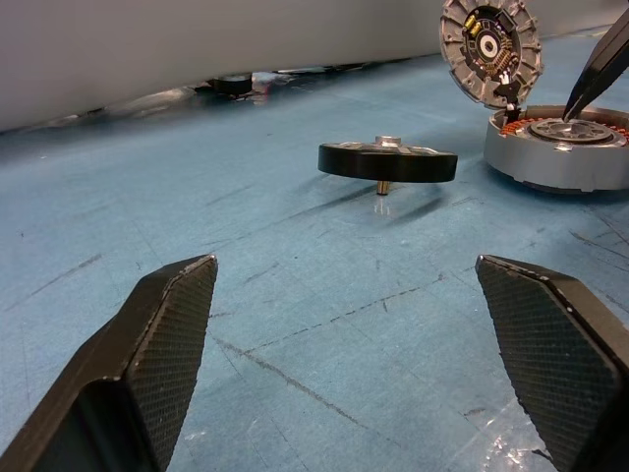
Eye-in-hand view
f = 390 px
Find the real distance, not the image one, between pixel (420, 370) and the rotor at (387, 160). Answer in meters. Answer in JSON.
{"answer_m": 0.113}

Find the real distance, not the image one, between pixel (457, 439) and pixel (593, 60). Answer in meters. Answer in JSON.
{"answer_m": 0.225}

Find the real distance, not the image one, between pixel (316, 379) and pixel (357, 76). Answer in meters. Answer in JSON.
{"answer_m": 0.526}

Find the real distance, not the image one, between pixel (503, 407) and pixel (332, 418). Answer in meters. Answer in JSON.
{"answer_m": 0.053}

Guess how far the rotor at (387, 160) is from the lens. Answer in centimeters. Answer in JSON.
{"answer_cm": 20.5}

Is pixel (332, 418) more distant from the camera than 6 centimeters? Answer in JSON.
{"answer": true}

